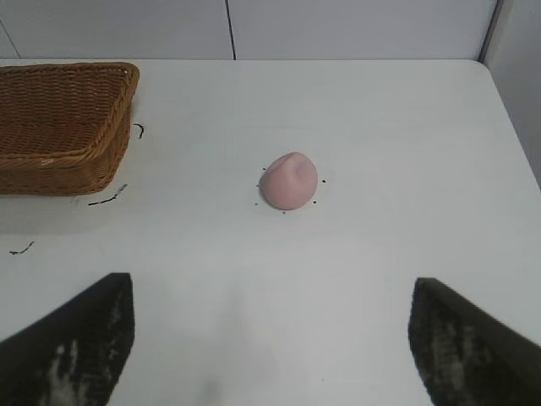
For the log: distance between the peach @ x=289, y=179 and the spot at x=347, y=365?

19.3 cm

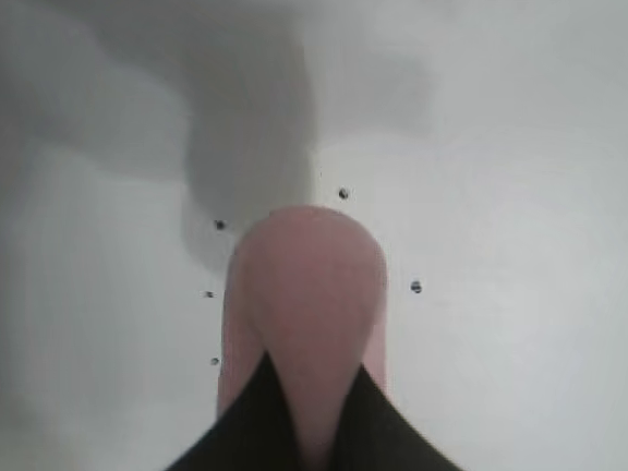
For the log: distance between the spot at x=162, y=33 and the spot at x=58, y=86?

4.5 cm

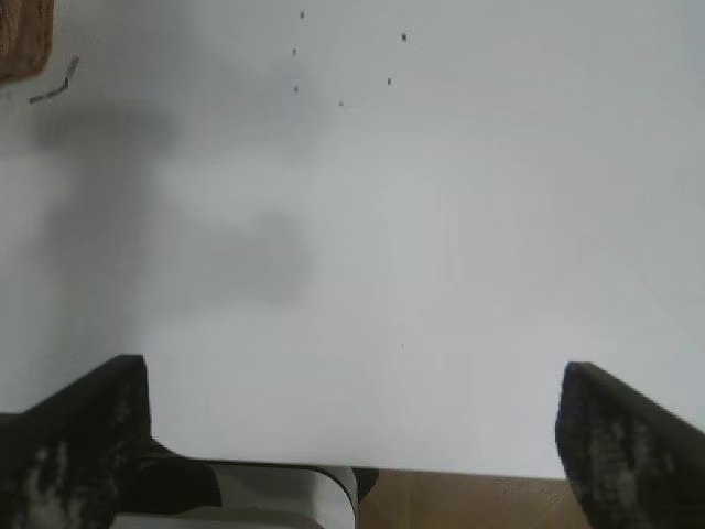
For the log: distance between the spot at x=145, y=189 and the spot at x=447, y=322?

23.6 cm

